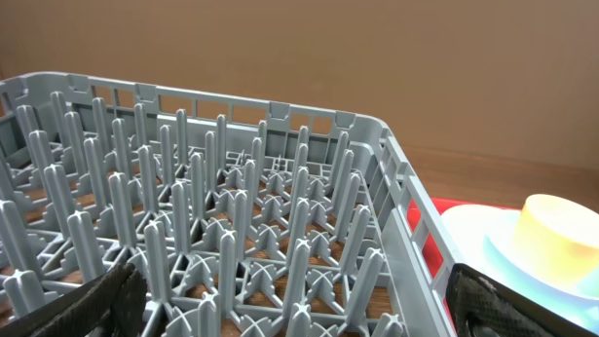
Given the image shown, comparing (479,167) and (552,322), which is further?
(479,167)

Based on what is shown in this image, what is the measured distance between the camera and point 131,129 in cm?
46.3

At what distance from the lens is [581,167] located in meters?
0.650

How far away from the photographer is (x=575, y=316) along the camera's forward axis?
282 mm

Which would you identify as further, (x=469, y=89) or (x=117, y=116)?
(x=469, y=89)

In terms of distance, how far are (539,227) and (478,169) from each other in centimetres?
31.3

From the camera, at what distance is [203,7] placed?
51.4 cm

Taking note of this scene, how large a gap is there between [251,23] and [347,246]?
41.1 cm

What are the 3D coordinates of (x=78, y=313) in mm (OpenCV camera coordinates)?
(-48, 32, 68)

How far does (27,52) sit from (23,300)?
0.551 m

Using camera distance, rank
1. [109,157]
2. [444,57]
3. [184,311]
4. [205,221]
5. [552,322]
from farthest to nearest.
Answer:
1. [444,57]
2. [109,157]
3. [205,221]
4. [184,311]
5. [552,322]

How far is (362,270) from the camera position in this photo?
241mm

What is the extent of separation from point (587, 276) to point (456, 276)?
292mm

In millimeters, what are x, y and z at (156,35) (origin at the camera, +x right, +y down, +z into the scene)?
(-246, -228, 538)

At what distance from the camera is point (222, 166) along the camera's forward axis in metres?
0.430

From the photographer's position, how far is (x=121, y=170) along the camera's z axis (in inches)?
15.33

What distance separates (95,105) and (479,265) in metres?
0.508

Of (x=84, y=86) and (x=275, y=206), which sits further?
(x=84, y=86)

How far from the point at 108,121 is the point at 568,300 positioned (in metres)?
0.575

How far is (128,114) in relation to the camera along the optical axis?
46.0cm

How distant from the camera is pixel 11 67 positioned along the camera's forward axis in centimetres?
57.3

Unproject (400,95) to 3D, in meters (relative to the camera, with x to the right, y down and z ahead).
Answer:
(0.187, -0.134, 0.585)

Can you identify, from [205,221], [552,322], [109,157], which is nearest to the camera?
[552,322]
